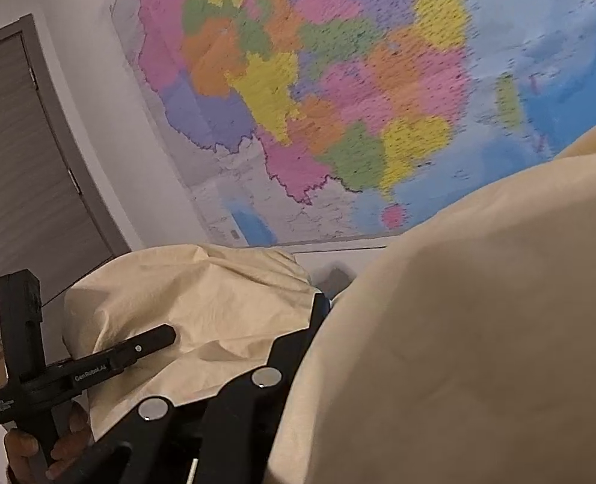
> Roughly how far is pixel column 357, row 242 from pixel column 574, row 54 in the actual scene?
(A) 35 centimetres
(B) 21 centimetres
A
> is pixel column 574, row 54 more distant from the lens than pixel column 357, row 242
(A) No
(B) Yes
A
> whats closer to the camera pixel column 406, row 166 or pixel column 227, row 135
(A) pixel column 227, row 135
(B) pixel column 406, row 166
B
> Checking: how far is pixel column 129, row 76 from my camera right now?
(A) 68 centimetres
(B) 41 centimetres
A
